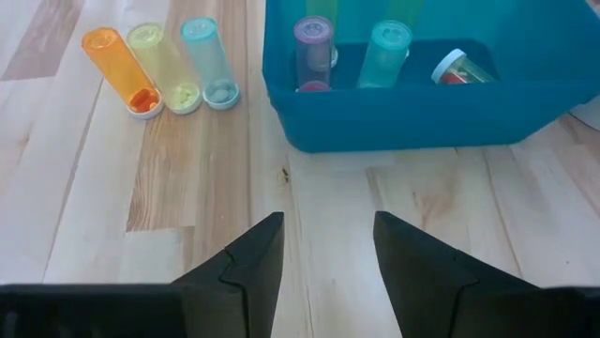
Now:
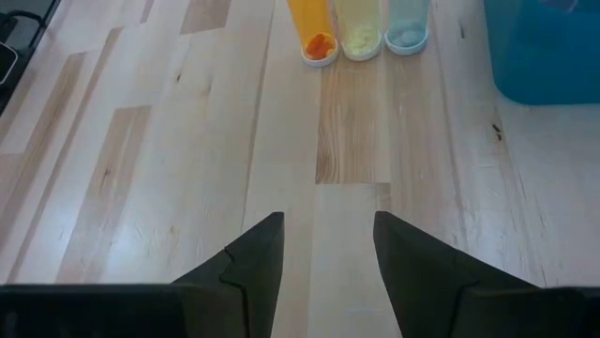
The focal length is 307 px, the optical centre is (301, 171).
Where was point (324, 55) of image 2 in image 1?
[148, 109]
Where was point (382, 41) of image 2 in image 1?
[201, 97]
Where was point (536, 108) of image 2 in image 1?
[315, 155]
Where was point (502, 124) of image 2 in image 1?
[289, 169]
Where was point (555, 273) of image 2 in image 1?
[316, 292]
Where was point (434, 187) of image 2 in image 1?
[231, 226]
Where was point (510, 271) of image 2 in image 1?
[284, 295]
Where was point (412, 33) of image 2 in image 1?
[223, 91]
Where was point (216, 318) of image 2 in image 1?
on the gripper
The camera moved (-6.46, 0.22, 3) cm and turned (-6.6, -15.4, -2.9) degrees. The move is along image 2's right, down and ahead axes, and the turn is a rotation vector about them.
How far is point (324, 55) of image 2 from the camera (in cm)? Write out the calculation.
In image 1: (148, 109)
Lens distortion: small
Without the rotation = (148, 109) rotated by (6.6, 15.4, 2.9) degrees = (242, 73)
Shift in x = 242 - 324 = -82 px
Pixels from centre = 242 - 301 = -59 px
Depth = (focal length · move right - pixels from centre · move ahead) / shift = (307 · (-6.46) - (-59) · 3) / (-82) = (-1983.22 - (-177)) / (-82) = -1806.22 / (-82) = 22.0 cm
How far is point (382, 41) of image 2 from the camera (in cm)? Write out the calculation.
In image 1: (201, 97)
Lens distortion: small
Without the rotation = (201, 97) rotated by (6.6, 15.4, 2.9) degrees = (290, 60)
Shift in x = 290 - 382 = -92 px
Pixels from centre = 290 - 301 = -11 px
Depth = (focal length · move right - pixels from centre · move ahead) / shift = (307 · (-6.46) - (-11) · 3) / (-92) = (-1983.22 - (-33)) / (-92) = -1950.22 / (-92) = 21.2 cm
